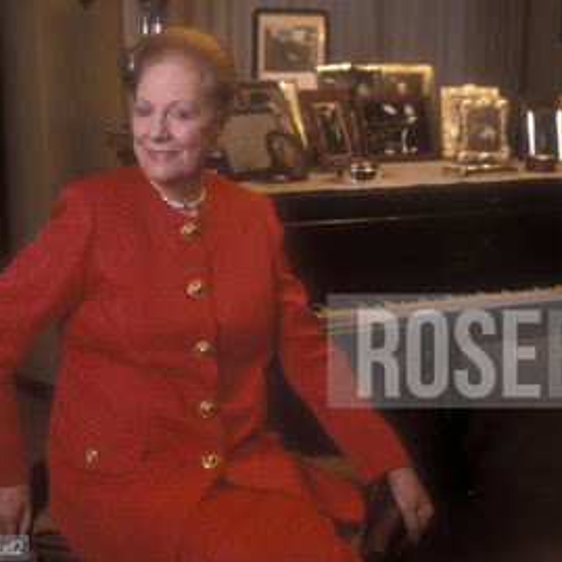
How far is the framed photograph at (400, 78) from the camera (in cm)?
285.9
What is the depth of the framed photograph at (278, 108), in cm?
249.6
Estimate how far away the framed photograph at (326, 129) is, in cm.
259.6
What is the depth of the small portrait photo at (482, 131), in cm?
270.1
